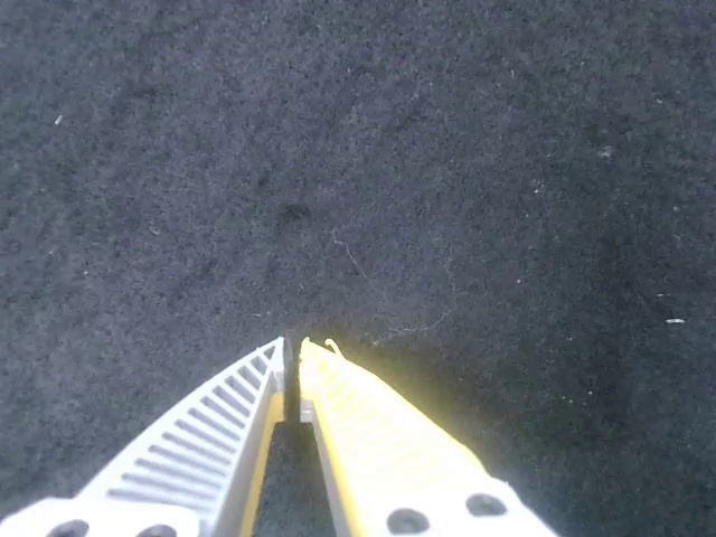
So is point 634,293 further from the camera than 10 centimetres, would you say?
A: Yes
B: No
A
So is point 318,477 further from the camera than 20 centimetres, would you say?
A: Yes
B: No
B
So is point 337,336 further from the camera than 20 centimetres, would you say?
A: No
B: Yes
A
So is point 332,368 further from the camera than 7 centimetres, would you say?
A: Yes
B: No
A
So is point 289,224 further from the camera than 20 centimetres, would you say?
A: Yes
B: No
B
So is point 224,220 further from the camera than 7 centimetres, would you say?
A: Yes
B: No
A
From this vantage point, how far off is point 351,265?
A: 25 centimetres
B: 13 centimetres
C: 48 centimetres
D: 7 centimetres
B
